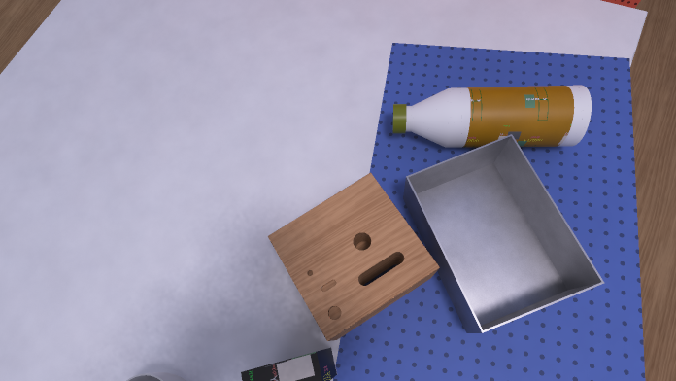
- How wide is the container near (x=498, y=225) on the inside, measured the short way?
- roughly 4.0 in
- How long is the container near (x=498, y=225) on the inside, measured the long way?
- roughly 5.7 in
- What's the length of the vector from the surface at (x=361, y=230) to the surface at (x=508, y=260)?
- roughly 6.0 in
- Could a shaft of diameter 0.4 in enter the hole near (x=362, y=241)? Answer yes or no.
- yes
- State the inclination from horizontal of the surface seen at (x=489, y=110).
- roughly 20 deg
